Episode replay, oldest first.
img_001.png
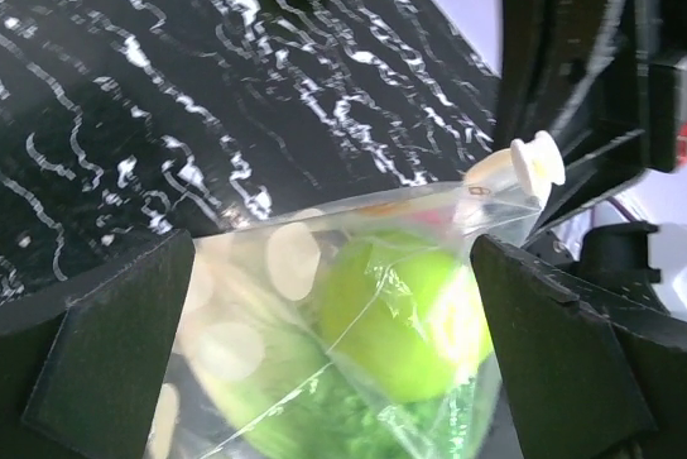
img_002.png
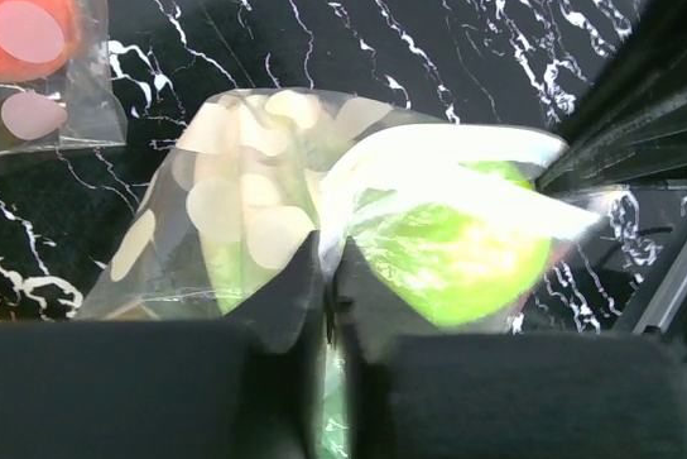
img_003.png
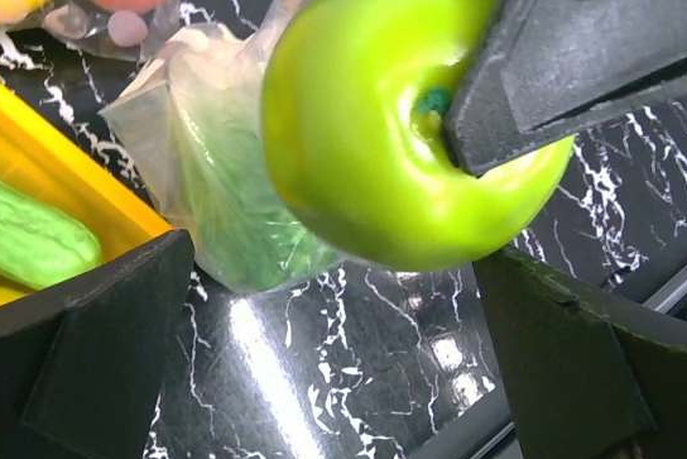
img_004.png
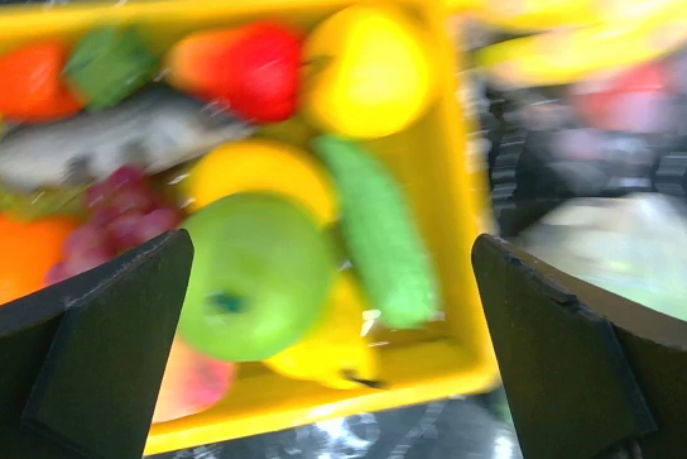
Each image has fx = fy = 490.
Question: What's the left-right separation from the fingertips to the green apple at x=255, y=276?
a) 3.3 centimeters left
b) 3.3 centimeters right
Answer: a) 3.3 centimeters left

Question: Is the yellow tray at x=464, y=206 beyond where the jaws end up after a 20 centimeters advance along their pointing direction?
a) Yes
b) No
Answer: b) No

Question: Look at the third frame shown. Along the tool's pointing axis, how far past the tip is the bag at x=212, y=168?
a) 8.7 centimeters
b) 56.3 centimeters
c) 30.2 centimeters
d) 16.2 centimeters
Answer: a) 8.7 centimeters

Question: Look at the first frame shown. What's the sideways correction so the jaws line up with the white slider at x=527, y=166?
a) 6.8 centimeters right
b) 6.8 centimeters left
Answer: a) 6.8 centimeters right

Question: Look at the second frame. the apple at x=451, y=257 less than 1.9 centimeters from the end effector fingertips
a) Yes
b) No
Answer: b) No

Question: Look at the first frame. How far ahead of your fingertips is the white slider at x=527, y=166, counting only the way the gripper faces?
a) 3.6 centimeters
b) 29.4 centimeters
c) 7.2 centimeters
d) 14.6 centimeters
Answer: a) 3.6 centimeters

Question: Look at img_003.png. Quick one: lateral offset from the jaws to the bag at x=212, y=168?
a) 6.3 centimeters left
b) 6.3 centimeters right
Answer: a) 6.3 centimeters left

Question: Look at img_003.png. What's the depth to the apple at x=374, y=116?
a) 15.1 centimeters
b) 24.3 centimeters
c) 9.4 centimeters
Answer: c) 9.4 centimeters

